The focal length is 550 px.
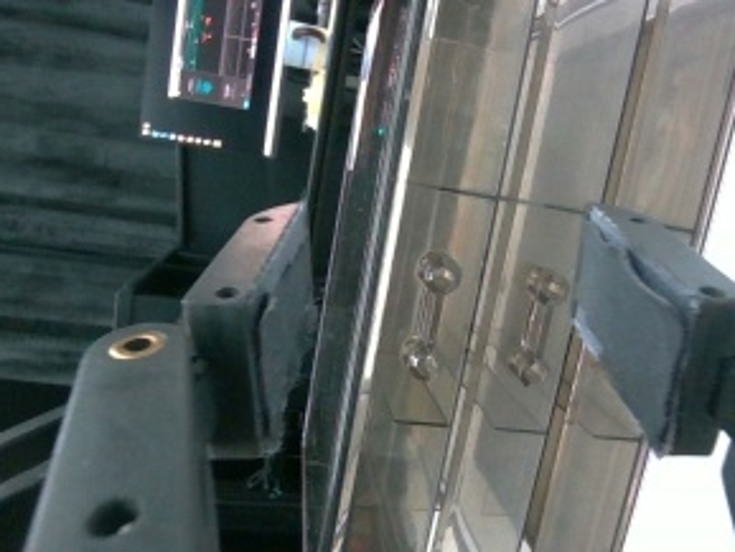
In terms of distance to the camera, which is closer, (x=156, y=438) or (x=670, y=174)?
(x=156, y=438)

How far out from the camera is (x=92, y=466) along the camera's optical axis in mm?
57

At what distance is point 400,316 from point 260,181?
1.61 meters

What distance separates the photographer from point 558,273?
16.4 cm

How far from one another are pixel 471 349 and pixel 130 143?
206.0cm

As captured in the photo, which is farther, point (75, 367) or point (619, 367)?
point (75, 367)

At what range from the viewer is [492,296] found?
0.534ft

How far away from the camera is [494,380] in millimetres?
169

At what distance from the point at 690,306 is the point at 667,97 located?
0.11 meters

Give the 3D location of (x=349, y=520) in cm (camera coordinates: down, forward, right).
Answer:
(7.6, 17.4, -0.5)

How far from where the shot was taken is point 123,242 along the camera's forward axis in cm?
199.7

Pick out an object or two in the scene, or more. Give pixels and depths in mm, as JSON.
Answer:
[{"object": "lit monitor", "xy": [214, 36], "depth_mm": 1586}]

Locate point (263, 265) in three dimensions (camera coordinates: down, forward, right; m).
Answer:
(-0.002, 0.088, -0.016)

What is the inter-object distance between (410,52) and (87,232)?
2.09m

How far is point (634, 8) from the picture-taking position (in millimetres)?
151

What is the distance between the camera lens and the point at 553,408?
172 mm

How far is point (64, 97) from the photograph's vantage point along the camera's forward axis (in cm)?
194.7

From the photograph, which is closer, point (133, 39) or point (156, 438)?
point (156, 438)
